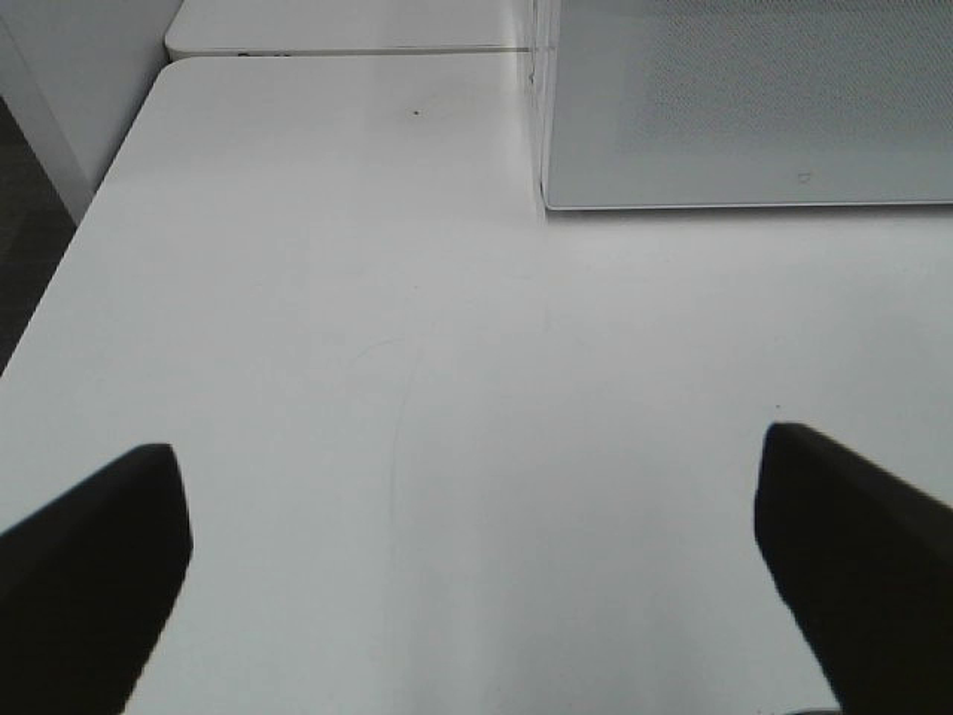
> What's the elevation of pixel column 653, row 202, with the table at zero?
It's 1.7 centimeters up.
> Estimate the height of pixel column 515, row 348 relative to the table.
Its height is 0.0 centimeters.
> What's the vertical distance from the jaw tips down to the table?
The drop is 24.9 centimeters.
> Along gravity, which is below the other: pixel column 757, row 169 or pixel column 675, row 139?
Pixel column 757, row 169 is lower.
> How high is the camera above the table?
The camera is at 36.1 centimeters.
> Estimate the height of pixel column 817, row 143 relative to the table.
Its height is 6.5 centimeters.
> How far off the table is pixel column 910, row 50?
It's 13.0 centimeters up.
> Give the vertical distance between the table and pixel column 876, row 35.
It's 14.0 centimeters up.
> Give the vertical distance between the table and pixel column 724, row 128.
It's 7.8 centimeters up.
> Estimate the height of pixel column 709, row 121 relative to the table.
Its height is 8.4 centimeters.
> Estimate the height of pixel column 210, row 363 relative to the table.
It's 0.0 centimeters up.
